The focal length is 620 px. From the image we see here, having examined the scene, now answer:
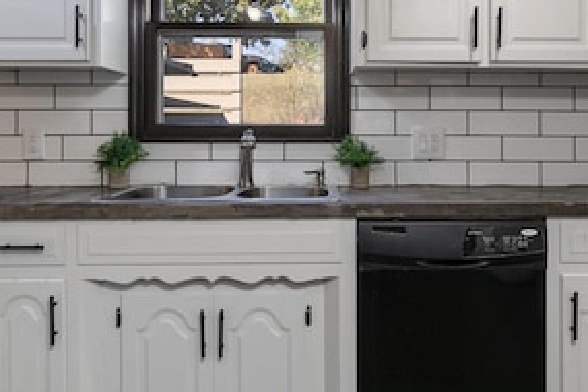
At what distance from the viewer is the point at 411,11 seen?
7.43 ft

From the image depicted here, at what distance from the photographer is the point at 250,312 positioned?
6.99 feet

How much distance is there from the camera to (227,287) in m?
2.12

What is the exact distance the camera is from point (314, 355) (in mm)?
2146

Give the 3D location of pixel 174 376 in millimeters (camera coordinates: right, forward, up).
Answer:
(-387, 2163, -584)

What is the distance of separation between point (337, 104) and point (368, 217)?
75 cm

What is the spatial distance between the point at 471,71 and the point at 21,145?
1.92 metres

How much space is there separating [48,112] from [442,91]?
5.53ft

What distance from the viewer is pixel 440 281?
6.70 feet

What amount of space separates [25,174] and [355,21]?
1540mm

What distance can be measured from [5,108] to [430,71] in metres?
1.81

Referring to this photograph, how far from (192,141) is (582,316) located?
1657 millimetres

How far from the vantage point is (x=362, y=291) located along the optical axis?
2063mm

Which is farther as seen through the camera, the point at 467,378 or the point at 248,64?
the point at 248,64

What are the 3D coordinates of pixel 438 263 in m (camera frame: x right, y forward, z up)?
(0.48, 2.03, -0.21)

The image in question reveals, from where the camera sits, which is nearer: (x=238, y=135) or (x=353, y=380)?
(x=353, y=380)

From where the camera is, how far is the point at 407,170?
8.63ft

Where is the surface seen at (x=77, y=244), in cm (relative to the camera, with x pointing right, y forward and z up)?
(-70, 210, -15)

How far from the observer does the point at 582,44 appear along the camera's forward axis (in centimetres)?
226

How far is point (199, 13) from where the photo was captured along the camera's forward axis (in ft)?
8.78

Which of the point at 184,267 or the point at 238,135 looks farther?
the point at 238,135
